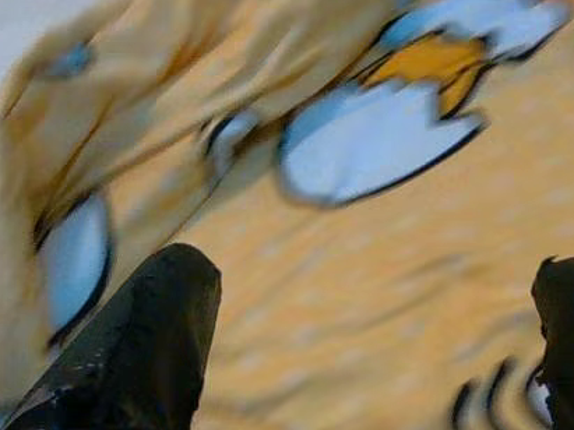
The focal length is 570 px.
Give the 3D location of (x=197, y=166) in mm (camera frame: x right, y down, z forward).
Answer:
(-55, -29, 352)

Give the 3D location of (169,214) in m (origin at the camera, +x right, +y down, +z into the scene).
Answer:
(-0.071, 0.000, 0.349)

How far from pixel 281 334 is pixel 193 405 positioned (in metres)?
0.19

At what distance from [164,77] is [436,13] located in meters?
0.22

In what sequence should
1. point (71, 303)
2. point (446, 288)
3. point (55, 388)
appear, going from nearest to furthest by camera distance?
1. point (55, 388)
2. point (446, 288)
3. point (71, 303)

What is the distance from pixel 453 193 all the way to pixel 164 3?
0.23m

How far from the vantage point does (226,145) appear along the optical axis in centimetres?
35.6

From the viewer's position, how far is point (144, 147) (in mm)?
364

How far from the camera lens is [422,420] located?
21.9 cm

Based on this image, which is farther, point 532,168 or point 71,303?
point 71,303

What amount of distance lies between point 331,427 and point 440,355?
5.5cm

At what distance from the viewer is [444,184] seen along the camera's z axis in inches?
11.88

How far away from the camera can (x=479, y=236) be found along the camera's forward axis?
26.8 cm

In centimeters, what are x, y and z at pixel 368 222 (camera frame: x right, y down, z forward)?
(4.4, 0.4, 30.2)

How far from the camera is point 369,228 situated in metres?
0.30

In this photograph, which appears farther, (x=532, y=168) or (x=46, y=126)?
(x=46, y=126)

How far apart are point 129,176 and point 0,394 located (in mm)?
141

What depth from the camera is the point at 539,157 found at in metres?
0.29

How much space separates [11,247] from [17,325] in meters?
0.04

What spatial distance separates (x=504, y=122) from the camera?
32.1 cm

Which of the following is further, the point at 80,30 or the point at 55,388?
the point at 80,30

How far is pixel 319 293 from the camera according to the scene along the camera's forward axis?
0.28 metres

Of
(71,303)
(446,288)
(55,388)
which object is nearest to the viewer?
(55,388)
